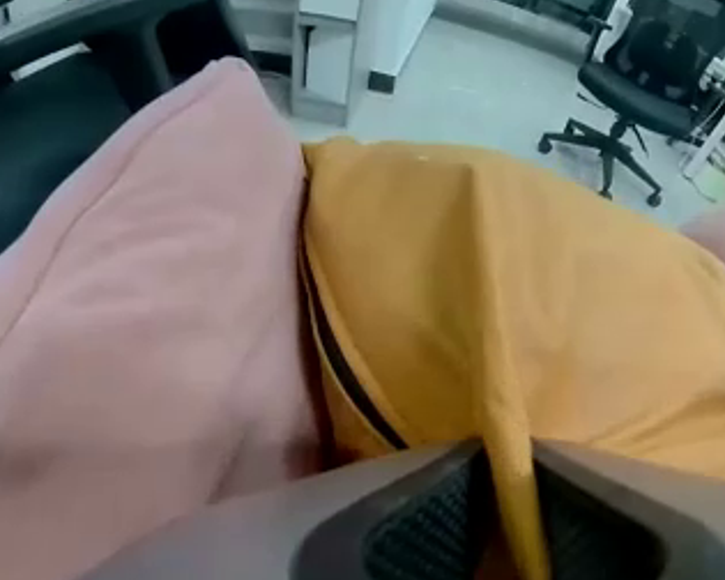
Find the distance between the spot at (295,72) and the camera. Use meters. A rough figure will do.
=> approximately 1.20 m
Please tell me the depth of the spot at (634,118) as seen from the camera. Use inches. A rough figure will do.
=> approximately 36 in
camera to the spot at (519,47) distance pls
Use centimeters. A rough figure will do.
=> approximately 250 cm
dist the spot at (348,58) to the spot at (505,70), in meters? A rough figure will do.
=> approximately 1.51 m
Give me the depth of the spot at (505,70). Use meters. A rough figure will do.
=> approximately 1.99 m
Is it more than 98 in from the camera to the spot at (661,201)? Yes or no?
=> no
